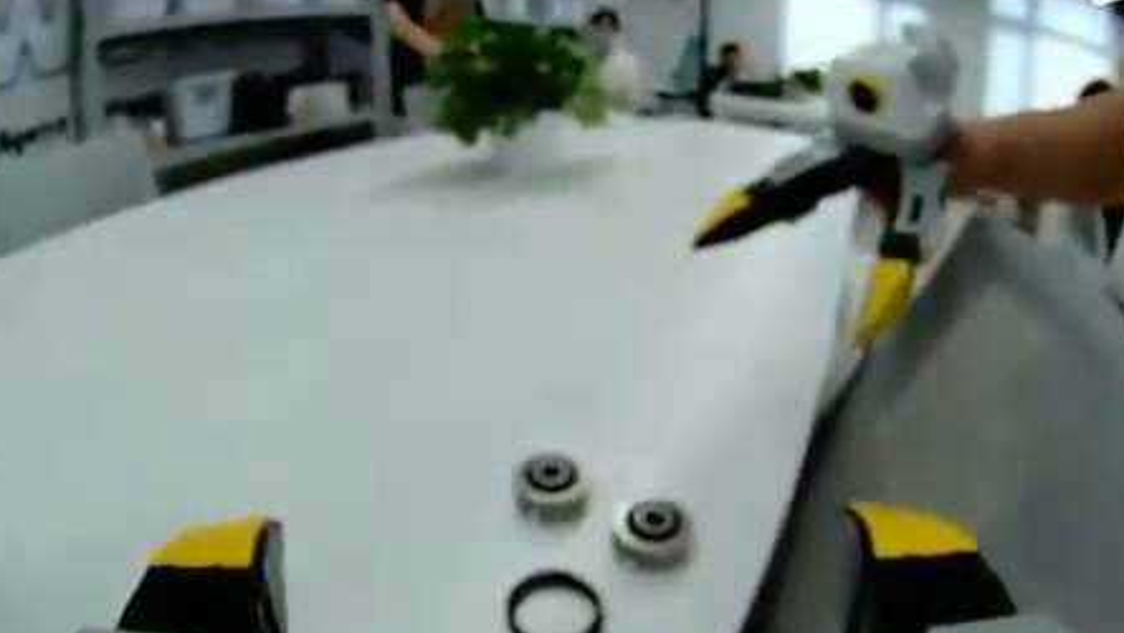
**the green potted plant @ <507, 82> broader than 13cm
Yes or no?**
yes

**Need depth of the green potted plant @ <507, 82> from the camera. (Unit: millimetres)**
approximately 888mm

